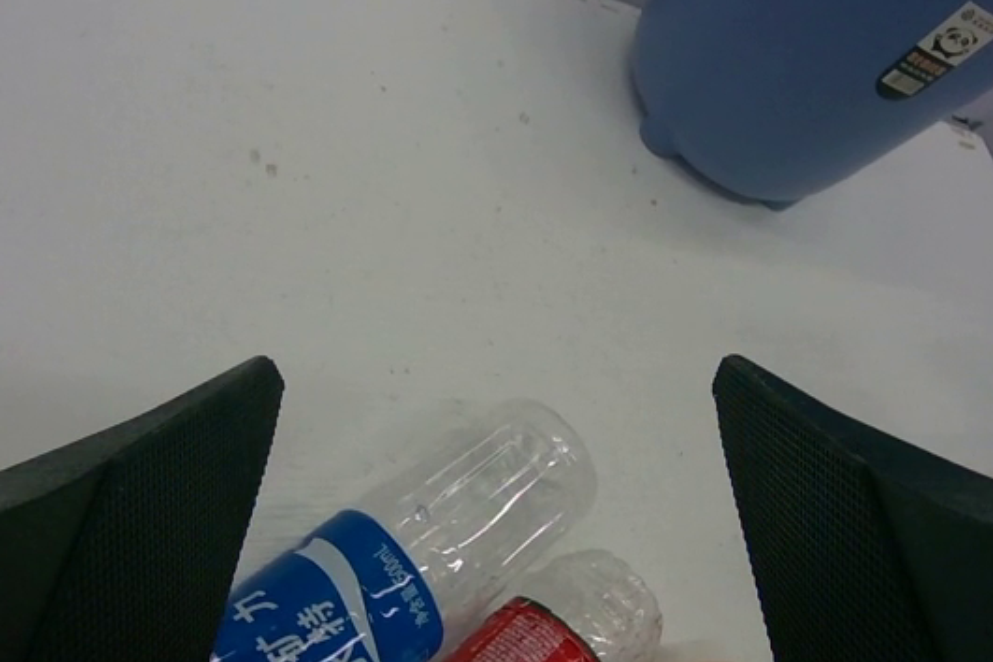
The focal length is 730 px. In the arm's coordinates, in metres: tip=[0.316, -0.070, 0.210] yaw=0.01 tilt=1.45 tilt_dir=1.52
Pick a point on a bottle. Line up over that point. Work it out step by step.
Bottle: pixel (401, 573)
Going straight down, the gripper lands at: (318, 564)
Gap right in the image ≈ 0.029 m
Gap up in the image ≈ 0.000 m
Image right, in the arm's axes = (cos(yaw), sin(yaw)) = (cos(0.01), sin(0.01)) = (1.000, 0.010)
Image up, in the arm's axes = (-sin(yaw), cos(yaw)) = (-0.010, 1.000)
Move = gap right × image right + gap up × image up = 0.029 × (1.000, 0.010) + 0.000 × (-0.010, 1.000) = (0.029, 0.000) m
Goal = tip + move = (0.316, -0.070) + (0.029, 0.000) = (0.345, -0.070) m
Distance to move = √(0.029² + 0.000²) = 0.029 m
Lined up before moving (within 0.02 m)? 0.029 ≥ 0.02, so no
